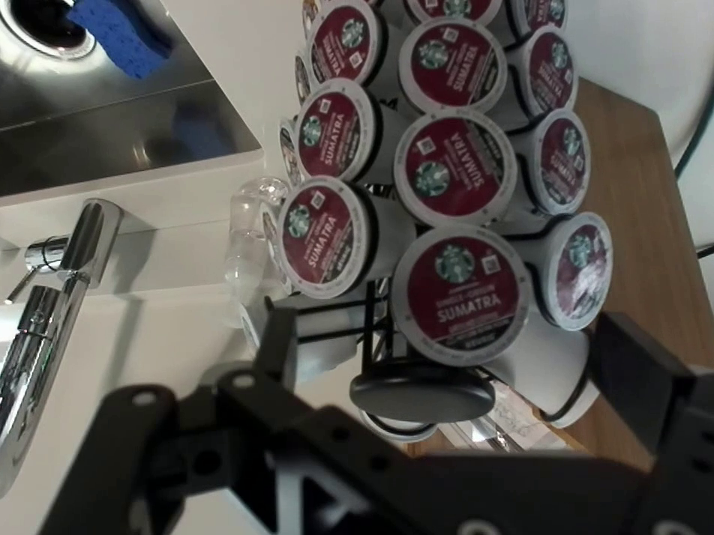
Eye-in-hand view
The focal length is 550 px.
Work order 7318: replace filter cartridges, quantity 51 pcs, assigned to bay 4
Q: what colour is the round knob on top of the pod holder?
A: The round knob is black.
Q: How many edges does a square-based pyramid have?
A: A square-based pyramid has 8 edges.
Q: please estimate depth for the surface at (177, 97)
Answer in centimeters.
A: 79.7
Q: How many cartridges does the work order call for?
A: It calls for 51 pcs.
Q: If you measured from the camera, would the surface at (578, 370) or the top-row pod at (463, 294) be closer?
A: top-row pod at (463, 294)
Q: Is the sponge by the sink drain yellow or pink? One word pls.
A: Blue
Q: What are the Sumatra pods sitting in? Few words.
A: A black wire rack
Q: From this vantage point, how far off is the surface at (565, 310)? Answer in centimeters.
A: 22.7
